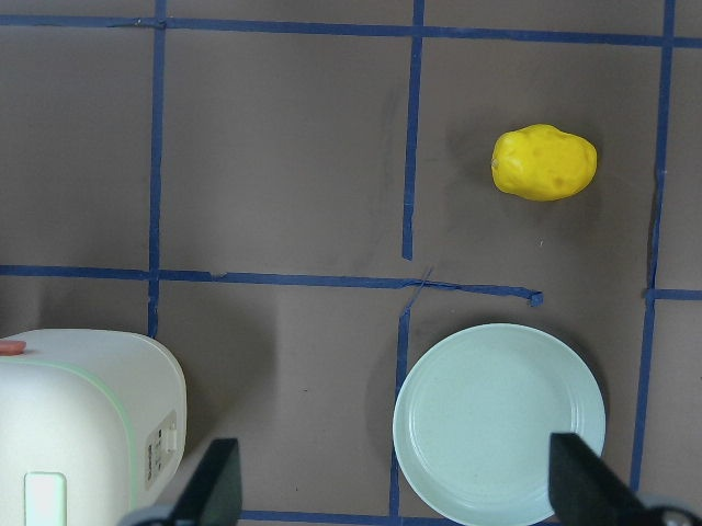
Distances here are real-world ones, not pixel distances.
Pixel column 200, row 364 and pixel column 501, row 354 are 11.5 inches apart.
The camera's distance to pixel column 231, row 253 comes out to 19.3 inches.
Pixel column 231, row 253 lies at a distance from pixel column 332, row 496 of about 10.3 inches.
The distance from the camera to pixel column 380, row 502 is 19.9 inches.
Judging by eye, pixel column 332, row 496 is 19.9 inches from the camera.
